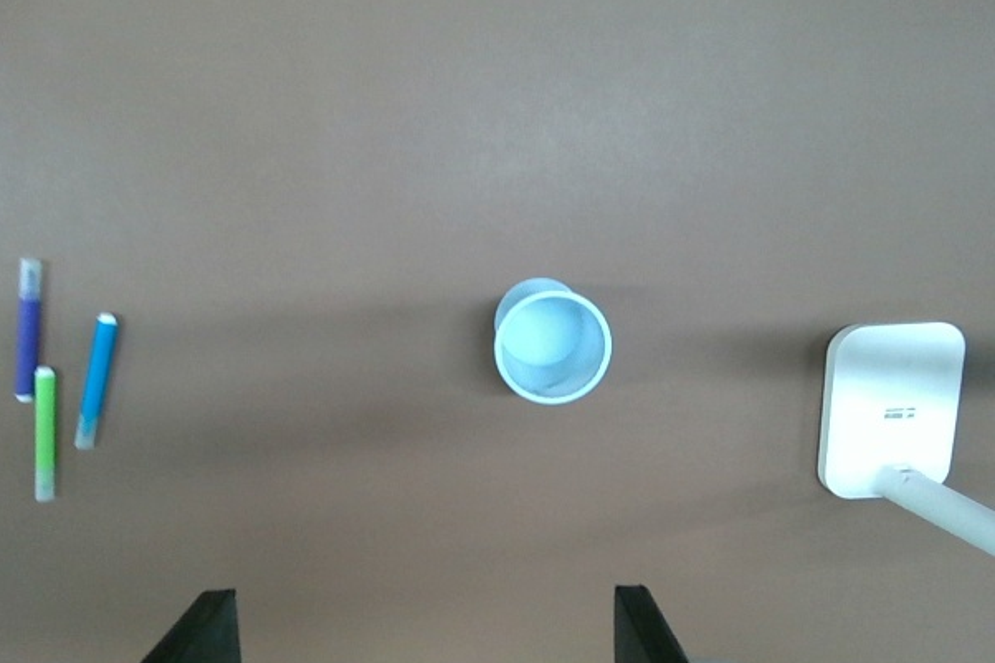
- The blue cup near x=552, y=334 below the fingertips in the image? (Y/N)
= N
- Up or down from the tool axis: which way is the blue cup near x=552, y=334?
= up
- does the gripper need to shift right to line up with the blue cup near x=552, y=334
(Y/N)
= Y
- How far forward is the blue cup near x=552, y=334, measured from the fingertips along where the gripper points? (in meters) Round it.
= 0.42
